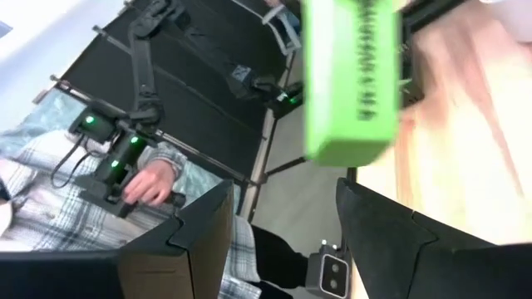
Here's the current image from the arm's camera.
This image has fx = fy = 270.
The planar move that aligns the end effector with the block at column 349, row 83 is 0 inches to the right and 2 inches up.
